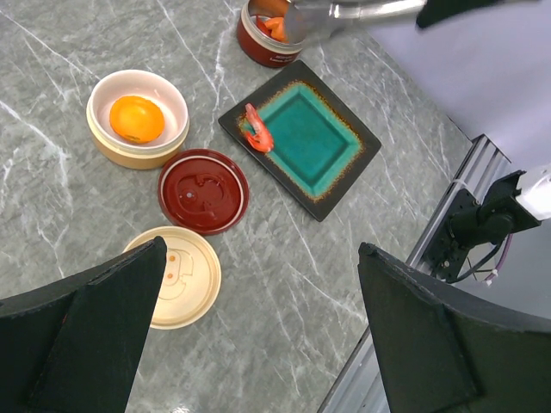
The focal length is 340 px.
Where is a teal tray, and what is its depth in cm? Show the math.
Position in the image: (324, 146)
Edges: (258, 89), (351, 183)
Apparent size = √((351 − 258)² + (183 − 89)²) = 132 px
Real size ≈ 20.6 cm
Distance from the camera = focal length × real size ÷ apparent size = 340 × 20.6 ÷ 132 = 53.1 cm
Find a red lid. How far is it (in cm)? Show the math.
Position in the image: (203, 188)
Edges: (160, 175), (246, 206)
Apparent size = √((246 − 160)² + (206 − 175)²) = 91 px
Real size ≈ 11.9 cm
Distance from the camera = focal length × real size ÷ apparent size = 340 × 11.9 ÷ 91 = 44.5 cm
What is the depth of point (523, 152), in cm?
73.6
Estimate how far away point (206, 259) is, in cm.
41.3
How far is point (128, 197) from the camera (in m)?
0.413
